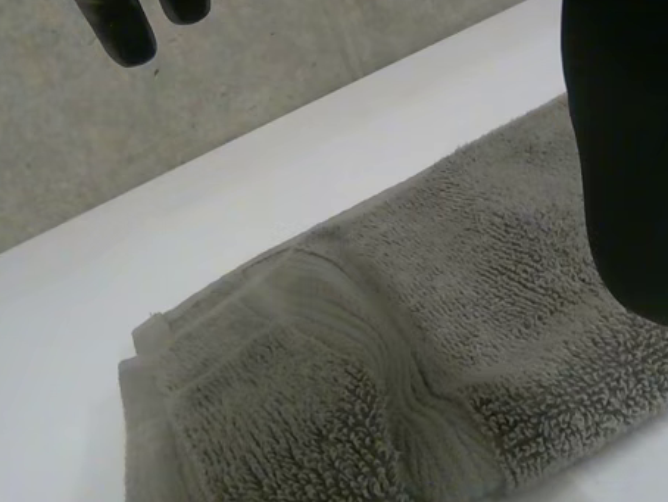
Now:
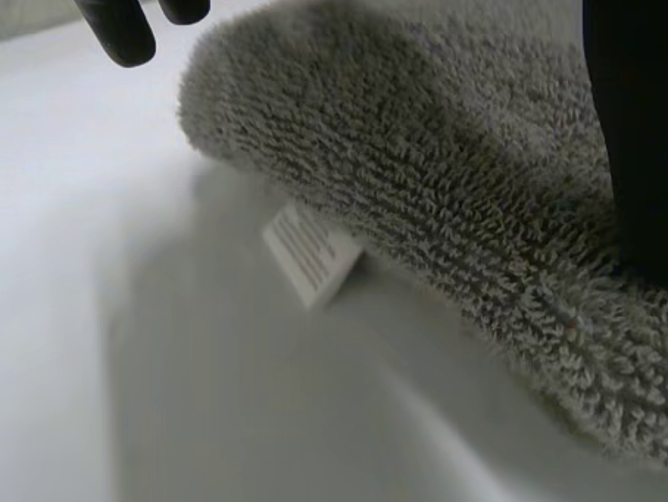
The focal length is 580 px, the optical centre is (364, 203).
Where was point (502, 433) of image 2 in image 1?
out of view
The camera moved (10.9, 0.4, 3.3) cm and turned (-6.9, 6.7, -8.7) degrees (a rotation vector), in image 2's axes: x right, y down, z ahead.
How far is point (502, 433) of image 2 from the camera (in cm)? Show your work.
In image 1: out of view, so can't triangulate
Estimated depth ≈ 25.8 cm
